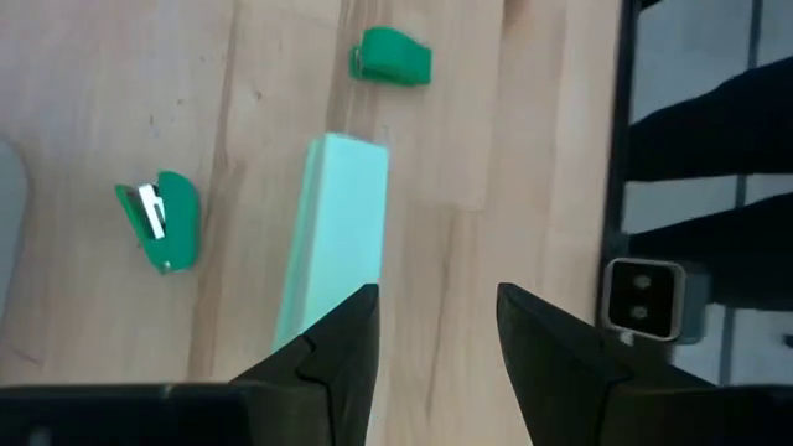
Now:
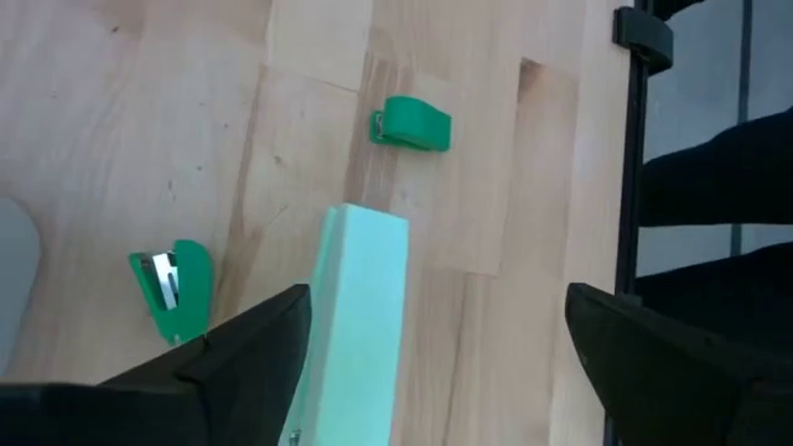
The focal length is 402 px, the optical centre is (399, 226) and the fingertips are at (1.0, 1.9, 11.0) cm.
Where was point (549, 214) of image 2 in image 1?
[535, 152]
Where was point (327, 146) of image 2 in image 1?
[307, 81]
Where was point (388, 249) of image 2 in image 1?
[367, 175]
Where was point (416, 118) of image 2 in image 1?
[397, 50]
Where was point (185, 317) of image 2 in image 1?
[173, 246]
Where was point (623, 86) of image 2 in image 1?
[614, 20]
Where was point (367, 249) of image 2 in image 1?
[346, 175]
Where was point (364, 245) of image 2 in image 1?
[344, 171]
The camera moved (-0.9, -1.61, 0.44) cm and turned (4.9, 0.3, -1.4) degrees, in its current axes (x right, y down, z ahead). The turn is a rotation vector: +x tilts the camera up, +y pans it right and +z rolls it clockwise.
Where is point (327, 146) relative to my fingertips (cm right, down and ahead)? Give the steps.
Same point in image 1: (307, 81)
Lens distortion: small
Corrected for the turn = (307, 81) rotated by (-4.9, -0.3, 1.4) degrees = (310, 116)
Parallax in y = 116 − 146 = -30 px
Pixels from centre = 116 − 226 = -110 px
Depth = (focal length × move down − pixels from centre × move ahead) / parallax = (402 × (-1.61) − (-110) × 0.44) / (-30) = (-647.22 − (-48.4)) / (-30) = -598.82 / (-30) = 20.0 cm
Right of the camera = (x − centre x) × depth / focal length = (327 − 399) × 20.0 / 402 = -3.6 cm
Down from the camera = (y − centre y) × depth / focal length = (146 − 226) × 20.0 / 402 = -4.0 cm
Offset = (right, down, depth) − fingertips = (-3.6, -4.0, 20.0) − (1.0, 1.9, 11.0) = (-4.6, -5.9, 9.0) cm
Would the fingertips close on that exact spot? no
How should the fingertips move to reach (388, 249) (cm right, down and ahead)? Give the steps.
Same point in image 1: (367, 175)
Lens distortion: small
Corrected for the turn = (367, 175) rotated by (-4.9, -0.3, 1.4) degrees = (366, 209)
Parallax in y = 209 − 249 = -40 px
Pixels from centre = 209 − 226 = -17 px
Depth = (focal length × move down − pixels from centre × move ahead) / parallax = (402 × (-1.61) − (-17) × 0.44) / (-40) = (-647.22 − (-7.48)) / (-40) = -639.74 / (-40) = 16.0 cm
Right of the camera = (x − centre x) × depth / focal length = (388 − 399) × 16.0 / 402 = -0.4 cm
Down from the camera = (y − centre y) × depth / focal length = (249 − 226) × 16.0 / 402 = 0.9 cm
Offset = (right, down, depth) − fingertips = (-0.4, 0.9, 16.0) − (1.0, 1.9, 11.0) = (-1.4, -1.0, 5.0) cm
Would the fingertips close on that exact spot? no
